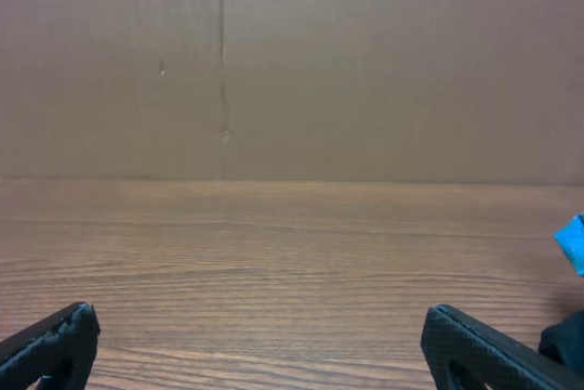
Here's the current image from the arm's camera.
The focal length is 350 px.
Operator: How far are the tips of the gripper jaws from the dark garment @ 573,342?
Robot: Approx. 27.0 centimeters.
